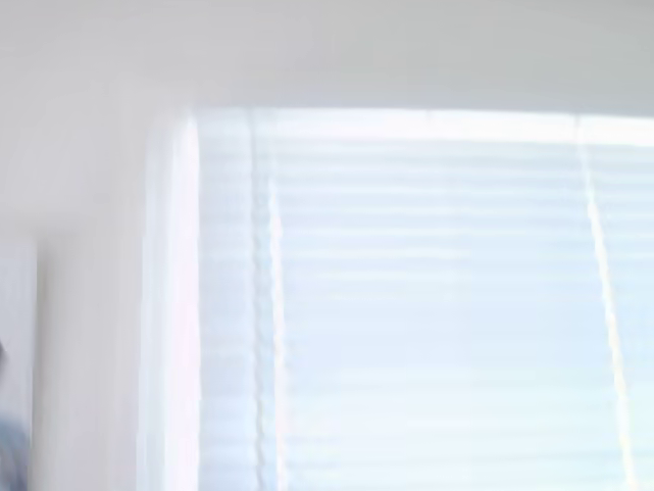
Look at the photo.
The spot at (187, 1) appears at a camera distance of 1701 millimetres.
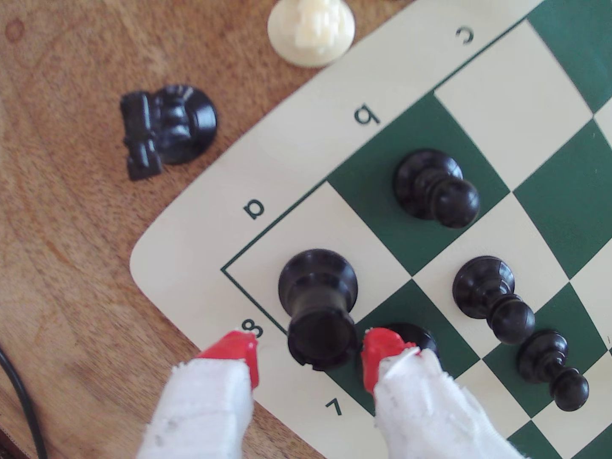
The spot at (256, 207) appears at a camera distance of 136 millimetres.
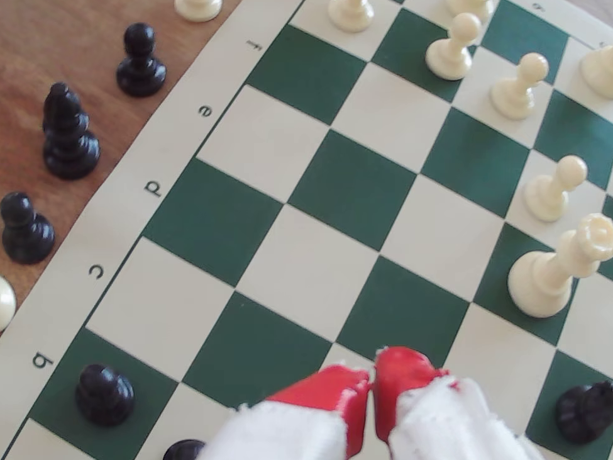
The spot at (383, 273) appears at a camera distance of 259 millimetres.
